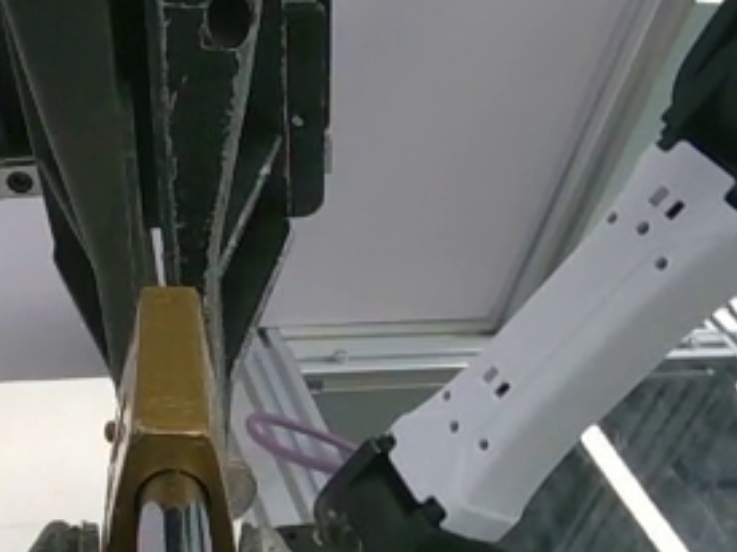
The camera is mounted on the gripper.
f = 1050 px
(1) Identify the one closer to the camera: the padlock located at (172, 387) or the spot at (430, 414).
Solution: the padlock located at (172, 387)
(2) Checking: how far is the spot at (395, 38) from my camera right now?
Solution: 28.7 inches
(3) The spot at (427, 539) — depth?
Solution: 19.4 inches
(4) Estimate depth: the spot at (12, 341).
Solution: 29.4 inches
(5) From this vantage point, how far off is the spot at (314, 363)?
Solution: 32.5 inches
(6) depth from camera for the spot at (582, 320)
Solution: 18.9 inches
